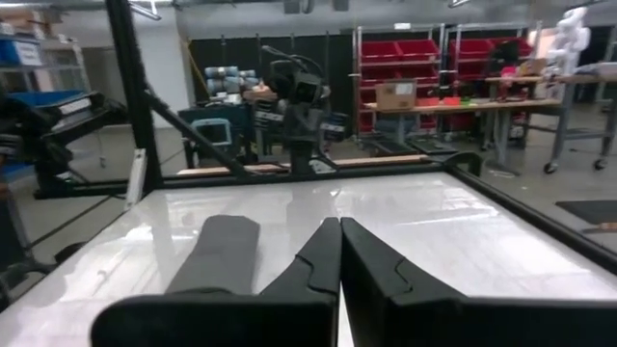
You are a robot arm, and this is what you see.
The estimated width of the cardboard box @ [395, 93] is 32.8 centimeters.
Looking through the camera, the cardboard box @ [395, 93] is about 263.2 centimeters away.
